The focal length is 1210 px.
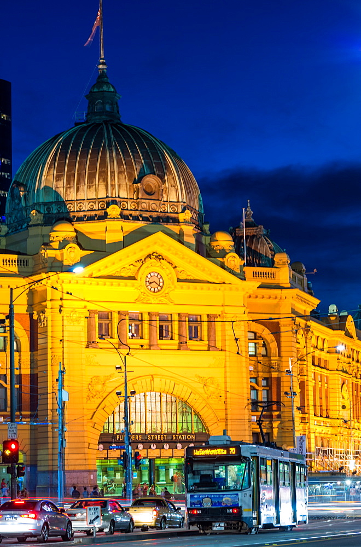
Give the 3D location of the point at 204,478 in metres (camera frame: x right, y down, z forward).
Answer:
(1.00, 8.46, 49.88)

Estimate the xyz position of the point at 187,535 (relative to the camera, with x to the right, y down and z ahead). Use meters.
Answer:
(0.30, 10.71, 49.34)

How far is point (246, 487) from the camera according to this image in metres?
49.0

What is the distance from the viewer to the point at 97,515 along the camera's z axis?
1887 inches

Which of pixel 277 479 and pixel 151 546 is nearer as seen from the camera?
pixel 151 546

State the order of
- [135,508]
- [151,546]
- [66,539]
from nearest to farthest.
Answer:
[151,546], [66,539], [135,508]

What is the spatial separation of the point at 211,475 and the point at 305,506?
33.6 ft

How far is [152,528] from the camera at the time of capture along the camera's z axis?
192 feet

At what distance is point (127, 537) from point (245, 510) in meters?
4.89

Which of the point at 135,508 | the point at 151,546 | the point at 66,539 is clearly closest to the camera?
the point at 151,546

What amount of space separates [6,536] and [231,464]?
9.79 m

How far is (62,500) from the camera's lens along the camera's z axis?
74.2 m

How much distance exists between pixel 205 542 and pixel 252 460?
8.92 m

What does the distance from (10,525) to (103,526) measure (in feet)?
25.0

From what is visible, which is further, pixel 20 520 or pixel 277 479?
pixel 277 479

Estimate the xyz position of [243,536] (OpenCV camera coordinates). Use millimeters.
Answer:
(2469, 10272, 47219)

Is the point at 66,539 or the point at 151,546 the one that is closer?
the point at 151,546

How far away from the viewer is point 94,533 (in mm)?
46031

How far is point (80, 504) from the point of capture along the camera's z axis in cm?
5525

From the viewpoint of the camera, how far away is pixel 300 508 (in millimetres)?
56844

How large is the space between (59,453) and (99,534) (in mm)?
26837

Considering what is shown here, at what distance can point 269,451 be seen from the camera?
173 ft

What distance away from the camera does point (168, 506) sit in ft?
192
